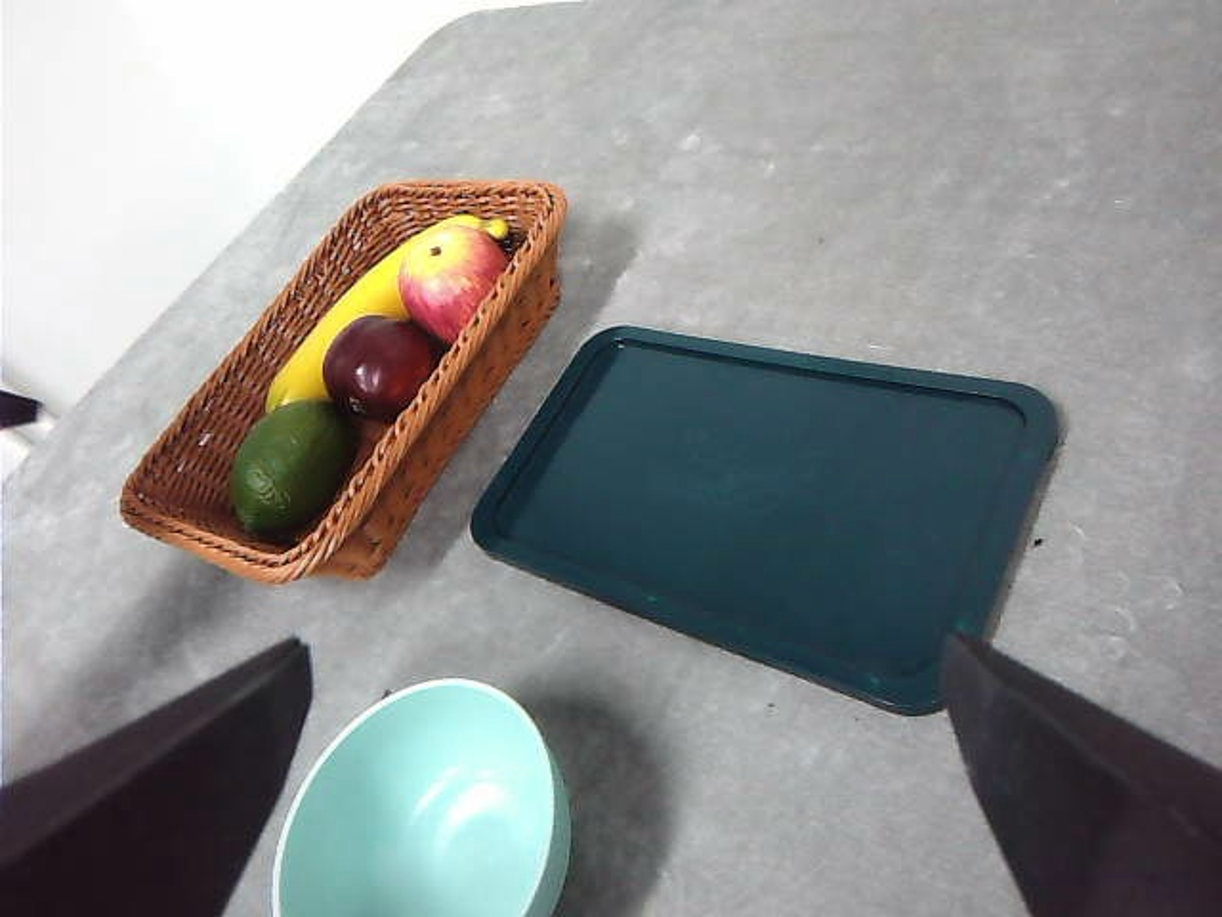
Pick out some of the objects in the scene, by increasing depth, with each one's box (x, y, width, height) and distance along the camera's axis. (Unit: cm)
light green bowl: [273, 680, 298, 237]; 38.5 cm
dark green tray: [472, 327, 586, 387]; 39.5 cm
green avocado: [229, 401, 128, 134]; 48.8 cm
red apple: [323, 315, 116, 105]; 50.9 cm
red apple: [397, 225, 111, 119]; 52.4 cm
brown wicker basket: [120, 181, 447, 402]; 54.1 cm
yellow banana: [265, 214, 243, 199]; 54.9 cm

